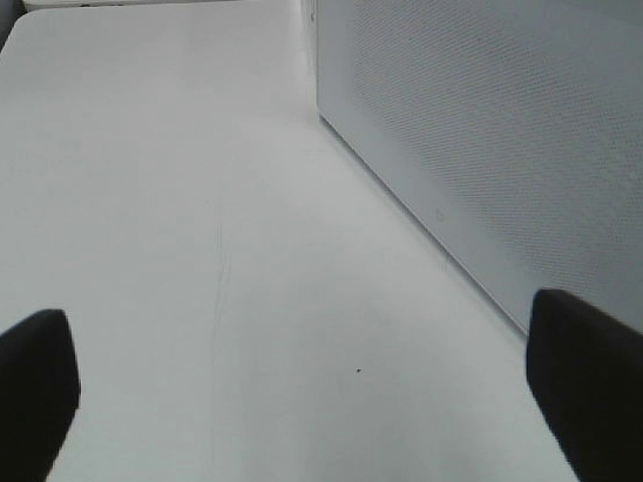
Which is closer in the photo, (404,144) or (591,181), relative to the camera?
(591,181)

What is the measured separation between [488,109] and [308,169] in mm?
206

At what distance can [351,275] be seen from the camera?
444 millimetres

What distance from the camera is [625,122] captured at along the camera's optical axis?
0.261 metres

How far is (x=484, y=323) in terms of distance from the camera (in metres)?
0.418

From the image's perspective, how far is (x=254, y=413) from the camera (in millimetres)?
381

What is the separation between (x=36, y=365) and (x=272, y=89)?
0.505 meters

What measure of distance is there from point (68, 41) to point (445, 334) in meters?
0.519

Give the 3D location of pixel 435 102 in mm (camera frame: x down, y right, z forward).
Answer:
(-91, 75, 376)

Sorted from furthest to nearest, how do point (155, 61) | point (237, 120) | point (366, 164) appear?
1. point (155, 61)
2. point (237, 120)
3. point (366, 164)

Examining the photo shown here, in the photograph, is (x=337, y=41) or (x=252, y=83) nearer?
(x=337, y=41)

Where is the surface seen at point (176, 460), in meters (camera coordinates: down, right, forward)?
(0.133, -0.088, 0.364)

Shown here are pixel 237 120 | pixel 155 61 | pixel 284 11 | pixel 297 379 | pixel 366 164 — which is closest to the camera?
pixel 297 379

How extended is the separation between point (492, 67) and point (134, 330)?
0.295 meters

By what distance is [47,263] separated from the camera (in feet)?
1.483

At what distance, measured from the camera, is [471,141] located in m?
0.362

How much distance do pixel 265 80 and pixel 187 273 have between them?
243mm

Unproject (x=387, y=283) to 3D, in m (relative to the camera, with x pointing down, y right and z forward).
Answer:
(0.031, 0.050, 0.439)

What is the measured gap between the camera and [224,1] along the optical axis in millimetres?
680

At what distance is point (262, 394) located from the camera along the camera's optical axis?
1.274 feet

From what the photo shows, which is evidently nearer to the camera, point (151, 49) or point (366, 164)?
point (366, 164)

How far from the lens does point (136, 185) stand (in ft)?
1.643

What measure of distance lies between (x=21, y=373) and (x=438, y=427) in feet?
1.036
